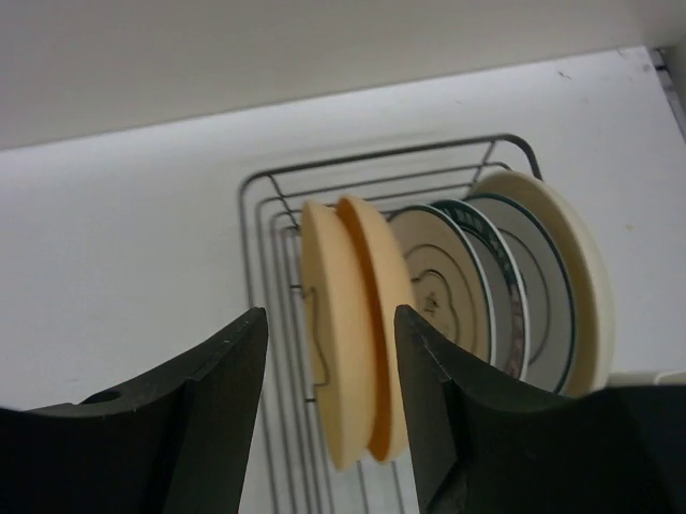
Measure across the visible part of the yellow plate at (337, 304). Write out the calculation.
True size ~ 15.9 cm
Edges: (325, 207), (355, 460)
Size in the image = sqrt((355 - 325)**2 + (460 - 207)**2) = 255 px
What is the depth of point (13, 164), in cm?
47.6
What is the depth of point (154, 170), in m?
0.473
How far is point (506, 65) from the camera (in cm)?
50.0
